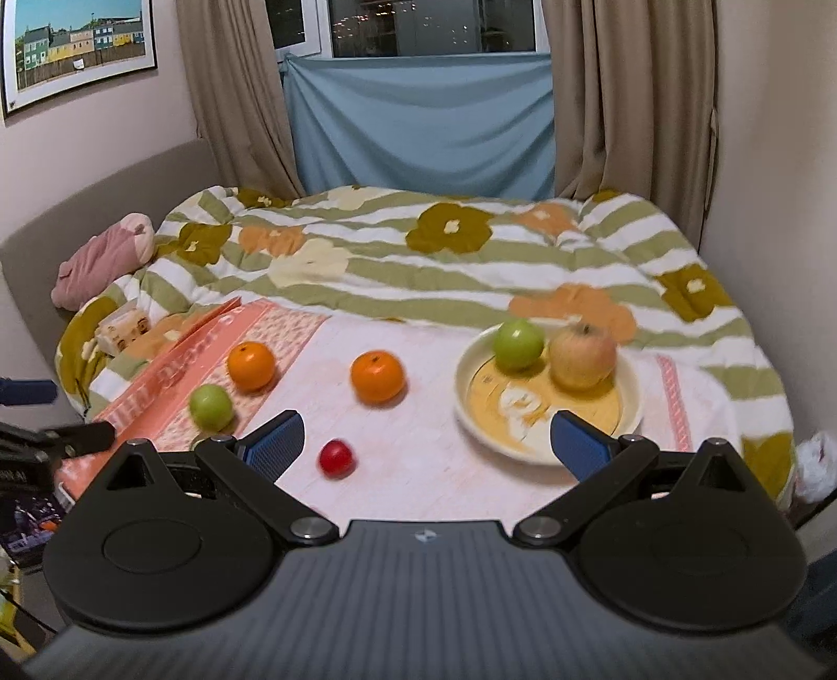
> Which would be the incorrect pick if the instruction was 'take the one on the left in this view', the green apple at <518, 341> or the orange at <376, 371>?
The green apple
> Which is horizontally closer to the left edge of the image, the orange at <376, 371> or the green apple at <518, 341>?
The orange
